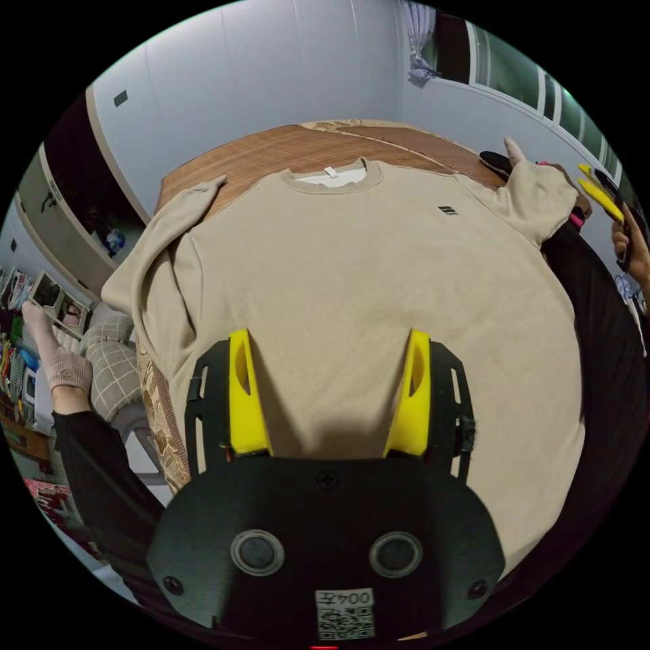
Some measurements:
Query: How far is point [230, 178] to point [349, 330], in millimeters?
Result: 551mm.
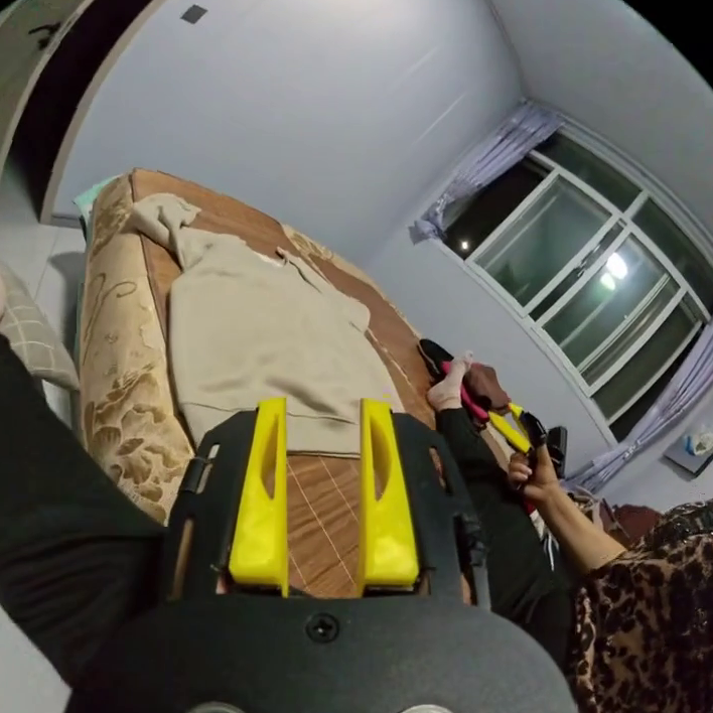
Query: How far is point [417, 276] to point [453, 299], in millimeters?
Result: 455mm.
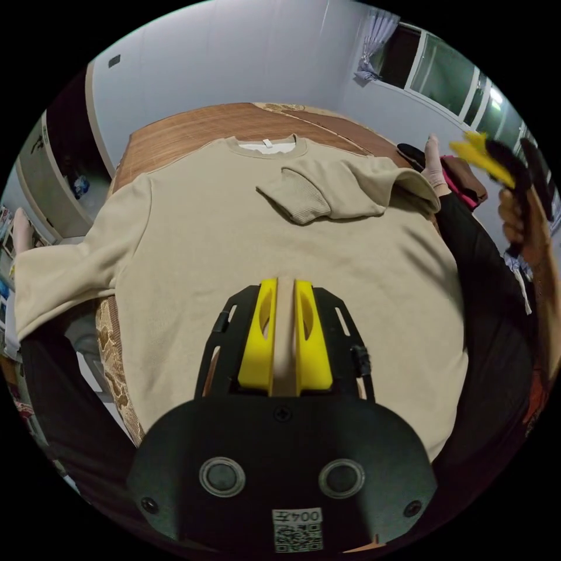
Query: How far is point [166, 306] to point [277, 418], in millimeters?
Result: 164mm.
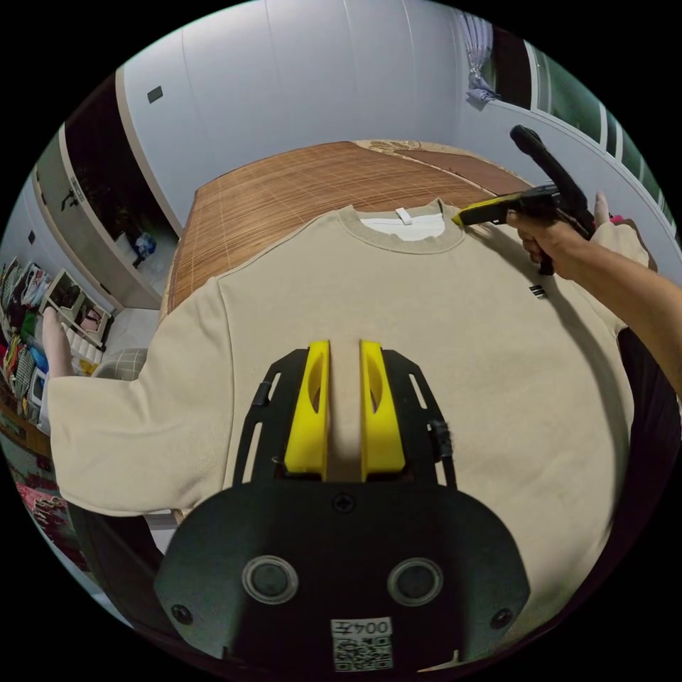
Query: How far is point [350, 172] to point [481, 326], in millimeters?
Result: 570mm.
